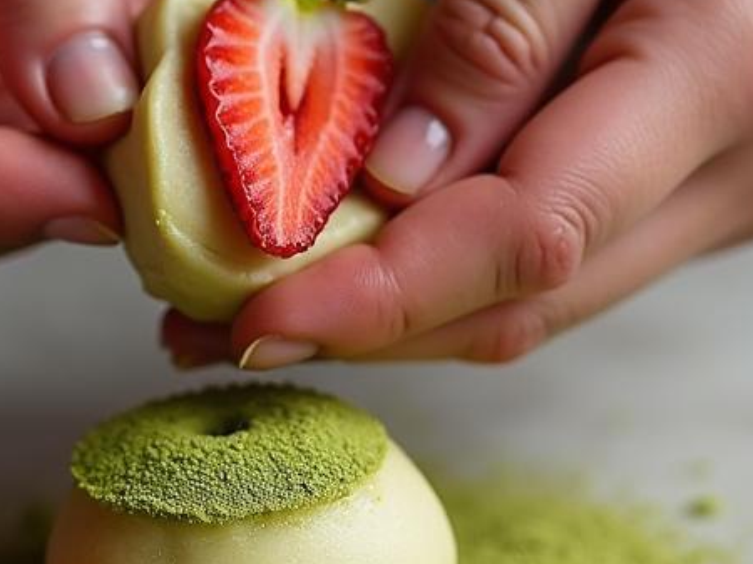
- 90 centimeters: is the round mochi with green top @ (245, 541) farther than that from the camera? Return a boolean.
- false
- From this vantage point, how far off is the spot at pixel (256, 528)?
- 44.7 centimeters
- how far away is the spot at pixel (618, 86) from the camera in this shot
- 45.5 centimeters
- Quick one: depth of the spot at pixel (148, 435)?
- 46.0 centimeters
- Estimate the camera's range to the spot at pixel (407, 136).
- 46.4 centimeters
